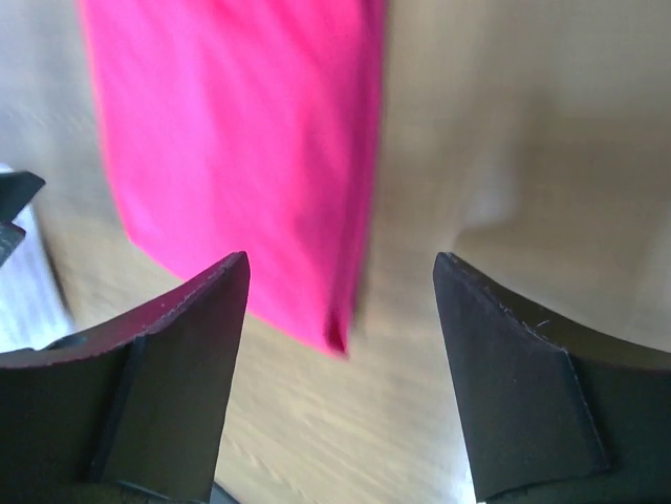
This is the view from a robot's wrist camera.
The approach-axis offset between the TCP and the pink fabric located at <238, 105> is 9.6 cm.
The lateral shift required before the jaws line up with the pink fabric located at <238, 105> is 4.8 cm to the left.
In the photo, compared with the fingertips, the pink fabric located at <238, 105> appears higher.
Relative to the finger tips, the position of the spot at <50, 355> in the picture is lower.
